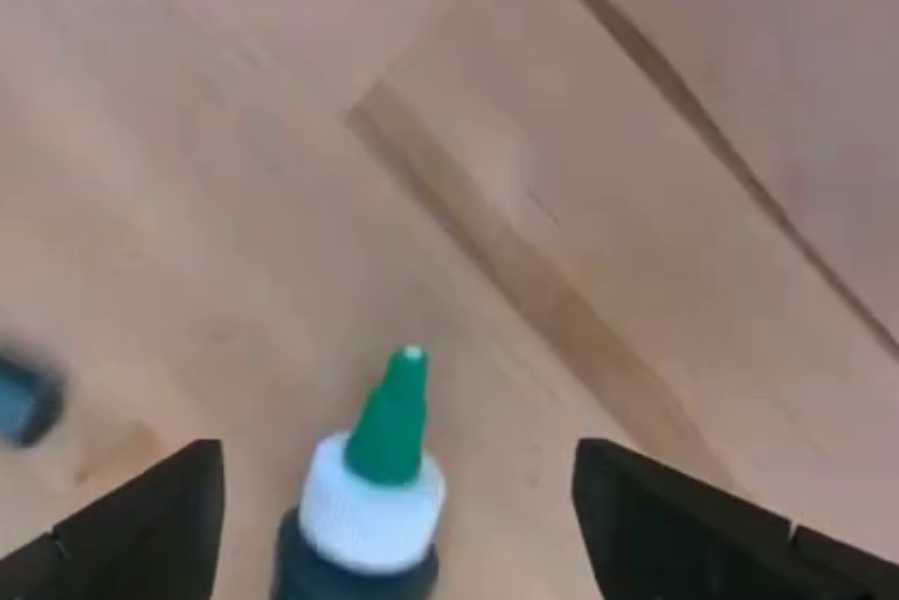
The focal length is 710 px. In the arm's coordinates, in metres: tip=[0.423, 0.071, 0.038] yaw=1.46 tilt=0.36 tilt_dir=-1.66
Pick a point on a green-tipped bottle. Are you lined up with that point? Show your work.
Green-tipped bottle: at (355, 559)
Going straight down, the gripper lands at: (472, 379)
Error right in the image ≈ -0.013 m
Error up in the image ≈ -0.025 m
Image right, in the arm's axes = (cos(yaw), sin(yaw)) = (cos(1.46), sin(1.46)) = (0.111, 0.994)
Image up, in the arm's axes = (-sin(yaw), cos(yaw)) = (-0.994, 0.111)
Move = error right · image right + error up · image up = -0.013 · (0.111, 0.994) + (-0.025) · (-0.994, 0.111) = (0.023, -0.016) m
Target = tip + move = (0.423, 0.071) + (0.023, -0.016) = (0.446, 0.055) m
Distance to move = √(0.023² + (-0.016)²) = 0.028 m
Lined up (within 0.02 m)? 0.028 ≥ 0.02, so no
